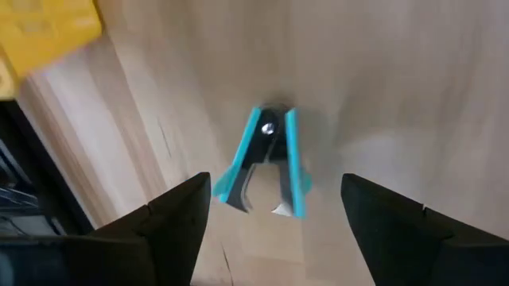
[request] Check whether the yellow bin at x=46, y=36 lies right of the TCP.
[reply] no
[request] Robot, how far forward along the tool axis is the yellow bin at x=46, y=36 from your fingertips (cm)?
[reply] 2.2 cm
